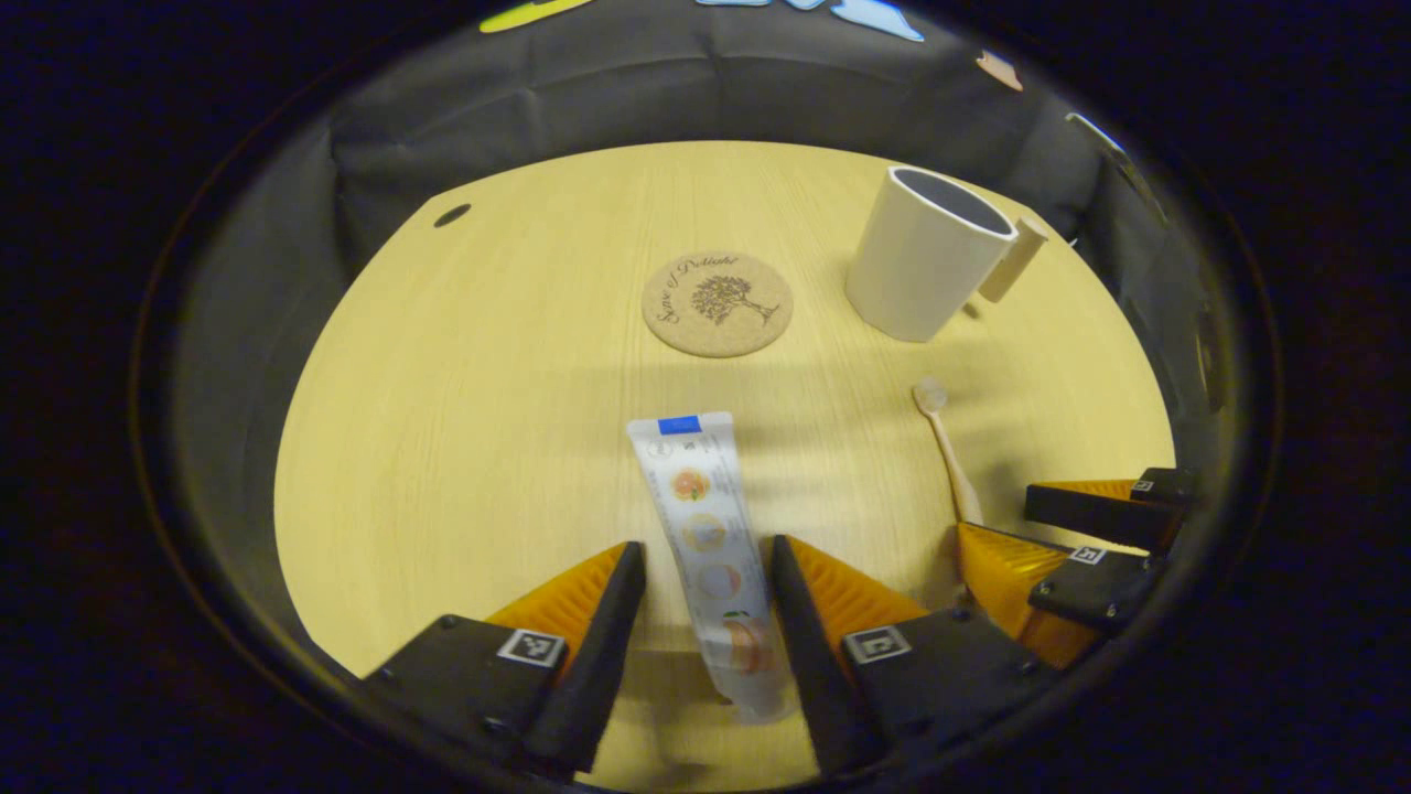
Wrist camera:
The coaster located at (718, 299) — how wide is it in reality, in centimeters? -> 9.7 centimeters
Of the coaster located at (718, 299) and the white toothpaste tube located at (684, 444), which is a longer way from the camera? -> the coaster
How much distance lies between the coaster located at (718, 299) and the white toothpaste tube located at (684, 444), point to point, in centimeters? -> 11.2 centimeters
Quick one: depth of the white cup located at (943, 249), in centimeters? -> 13.3 centimeters
